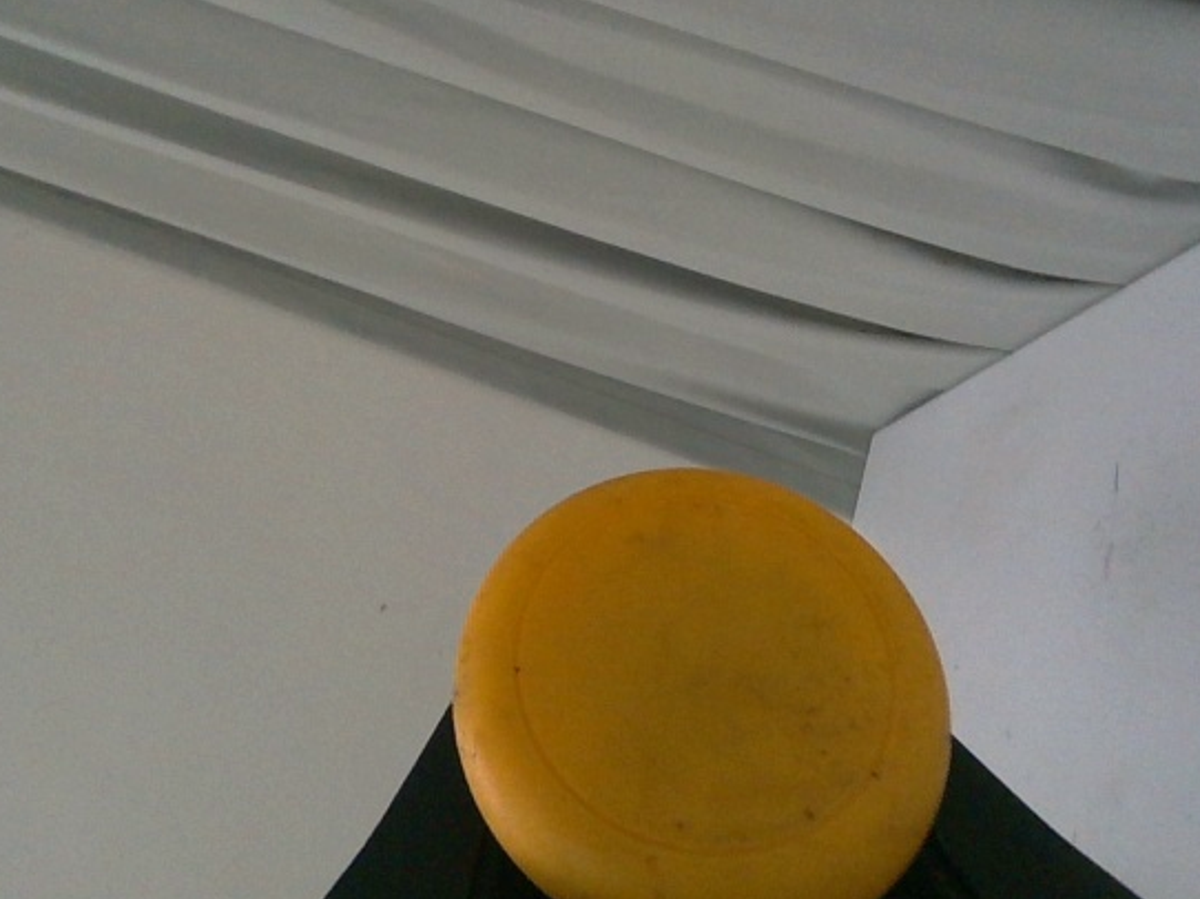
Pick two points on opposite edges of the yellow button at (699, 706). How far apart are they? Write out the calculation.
Real size ≈ 3.7 cm
Edge pixels: (454, 706), (946, 706)
Apparent size = 946 - 454 = 492 px
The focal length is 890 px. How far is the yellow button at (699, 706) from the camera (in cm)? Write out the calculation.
Depth = focal length * real size / apparent size = 890 * 3.7 / 492 = 6.7 cm
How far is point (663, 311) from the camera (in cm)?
71.8
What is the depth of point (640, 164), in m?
0.539
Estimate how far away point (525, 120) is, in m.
0.525
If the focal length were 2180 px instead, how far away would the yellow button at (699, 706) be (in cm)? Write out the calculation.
Depth = focal length * real size / apparent size = 2180 * 3.7 / 492 = 16.4 cm
